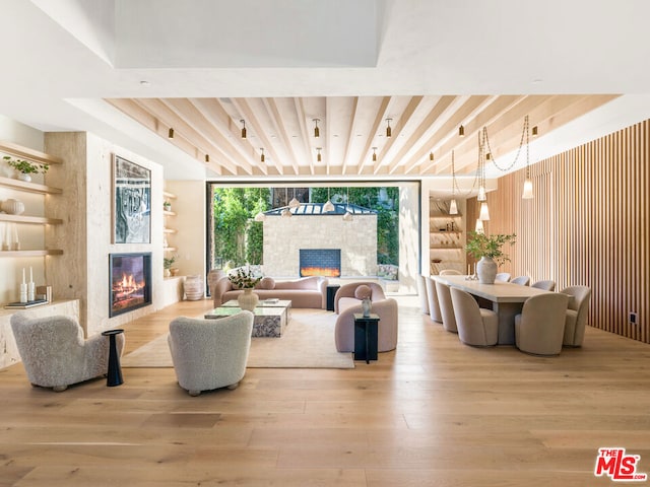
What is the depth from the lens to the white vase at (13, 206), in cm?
443.0
